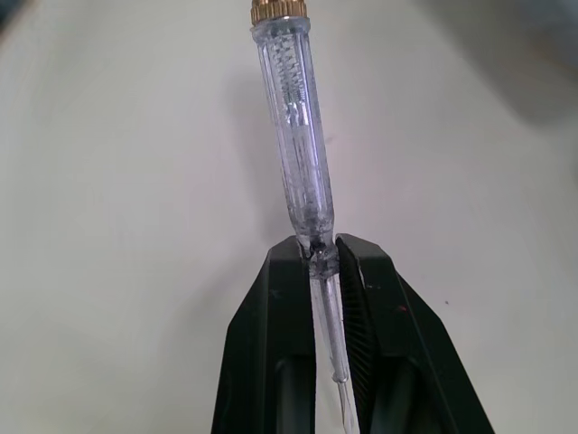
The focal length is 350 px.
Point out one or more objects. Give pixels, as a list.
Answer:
- clear screwdriver [294,136]

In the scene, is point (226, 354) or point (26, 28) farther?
point (26, 28)

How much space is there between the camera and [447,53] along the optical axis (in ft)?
0.335

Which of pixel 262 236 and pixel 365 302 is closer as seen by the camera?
pixel 365 302

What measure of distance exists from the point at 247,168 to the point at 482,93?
0.073 metres

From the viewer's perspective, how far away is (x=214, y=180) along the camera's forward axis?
0.361 feet

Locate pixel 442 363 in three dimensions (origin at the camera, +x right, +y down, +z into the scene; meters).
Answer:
(0.026, 0.025, 0.060)

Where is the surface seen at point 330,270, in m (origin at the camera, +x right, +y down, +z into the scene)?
(0.010, 0.014, 0.095)

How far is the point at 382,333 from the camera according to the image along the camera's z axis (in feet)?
0.203

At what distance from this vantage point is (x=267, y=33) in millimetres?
78

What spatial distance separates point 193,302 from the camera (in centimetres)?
11.6

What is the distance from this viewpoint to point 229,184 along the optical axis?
11.0cm

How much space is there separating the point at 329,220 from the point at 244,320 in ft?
0.123

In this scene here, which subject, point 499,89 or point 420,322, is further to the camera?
point 499,89

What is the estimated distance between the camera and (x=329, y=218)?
93 millimetres

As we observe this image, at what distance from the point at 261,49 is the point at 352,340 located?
0.068 m

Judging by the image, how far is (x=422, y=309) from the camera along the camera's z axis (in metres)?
0.067
